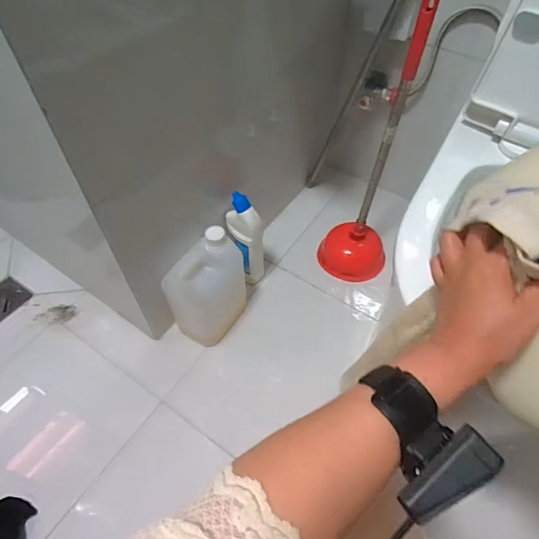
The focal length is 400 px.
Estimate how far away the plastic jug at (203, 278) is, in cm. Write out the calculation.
Endpoints: (241, 253), (176, 325)
Actual size ≈ 19.0 cm
Size in the image = √((241 − 176)² + (325 − 253)²) = 97 px
Depth = focal length × actual size ÷ size in the image = 400 × 19.0 ÷ 97 = 78.4 cm
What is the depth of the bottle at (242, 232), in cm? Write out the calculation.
Endpoints: (232, 193), (263, 277)
Actual size ≈ 19.0 cm
Size in the image = √((263 − 232)² + (277 − 193)²) = 90 px
Depth = focal length × actual size ÷ size in the image = 400 × 19.0 ÷ 90 = 84.4 cm
